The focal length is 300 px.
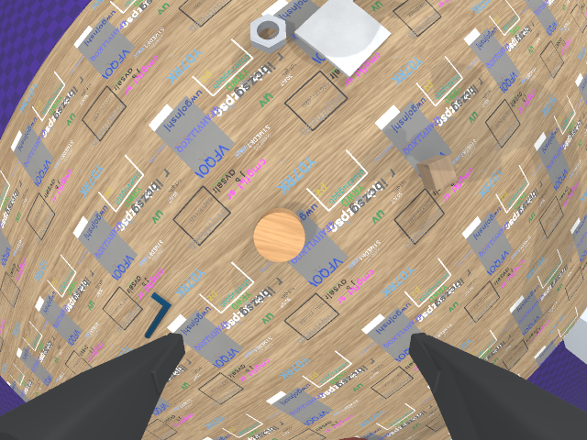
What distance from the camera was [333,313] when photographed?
0.306 m

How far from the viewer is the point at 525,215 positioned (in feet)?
0.965

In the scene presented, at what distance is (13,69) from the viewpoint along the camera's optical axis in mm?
775

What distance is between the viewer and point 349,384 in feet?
1.080

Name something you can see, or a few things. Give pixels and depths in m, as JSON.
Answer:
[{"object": "block", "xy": [437, 172], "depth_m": 0.253}, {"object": "nut", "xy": [264, 25], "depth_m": 0.236}, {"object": "cylinder", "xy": [279, 235], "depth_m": 0.261}, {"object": "tile", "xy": [343, 34], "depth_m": 0.243}, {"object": "hex key", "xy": [159, 315], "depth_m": 0.293}]

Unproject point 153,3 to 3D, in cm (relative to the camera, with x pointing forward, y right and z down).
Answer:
(23.1, -14.8, -23.0)

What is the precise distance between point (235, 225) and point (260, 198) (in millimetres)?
36

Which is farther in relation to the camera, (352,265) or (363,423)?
(363,423)

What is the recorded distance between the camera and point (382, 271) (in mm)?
299

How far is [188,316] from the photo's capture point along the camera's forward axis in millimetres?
301

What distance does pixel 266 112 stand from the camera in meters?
0.262

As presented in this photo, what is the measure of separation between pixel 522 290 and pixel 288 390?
0.342 meters

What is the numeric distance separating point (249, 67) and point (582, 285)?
599mm

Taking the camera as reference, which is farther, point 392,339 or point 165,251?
point 392,339

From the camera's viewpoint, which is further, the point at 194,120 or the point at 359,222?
the point at 359,222

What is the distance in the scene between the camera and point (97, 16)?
228 mm

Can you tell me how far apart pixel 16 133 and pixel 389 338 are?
1.736ft

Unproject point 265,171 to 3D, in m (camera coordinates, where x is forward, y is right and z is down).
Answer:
(0.274, -0.026, -0.045)
